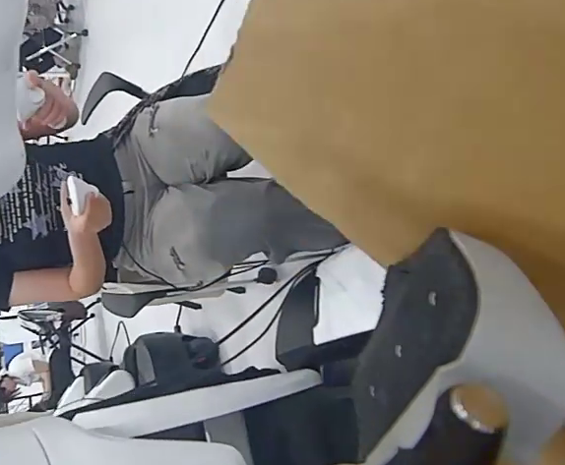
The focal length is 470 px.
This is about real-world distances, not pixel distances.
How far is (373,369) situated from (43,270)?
89.7cm

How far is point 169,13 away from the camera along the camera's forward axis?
1942 millimetres

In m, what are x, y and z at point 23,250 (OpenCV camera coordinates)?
(-0.488, 0.038, 0.813)

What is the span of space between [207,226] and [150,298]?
292mm

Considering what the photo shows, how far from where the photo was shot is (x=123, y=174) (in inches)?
35.86

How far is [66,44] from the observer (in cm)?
313.5

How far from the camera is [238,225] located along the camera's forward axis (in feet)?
2.575

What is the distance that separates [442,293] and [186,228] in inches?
30.66

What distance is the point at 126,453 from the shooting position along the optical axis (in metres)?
0.398

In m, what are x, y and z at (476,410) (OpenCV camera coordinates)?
(0.029, 0.027, 0.079)

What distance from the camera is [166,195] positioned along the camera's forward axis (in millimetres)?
899

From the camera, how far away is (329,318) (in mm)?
839

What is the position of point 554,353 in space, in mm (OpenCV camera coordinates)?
(44, 20, 87)

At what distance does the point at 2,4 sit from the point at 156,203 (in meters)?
0.660

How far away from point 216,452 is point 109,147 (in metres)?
0.669

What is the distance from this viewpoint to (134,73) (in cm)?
228.9

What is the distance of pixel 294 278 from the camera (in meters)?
0.934
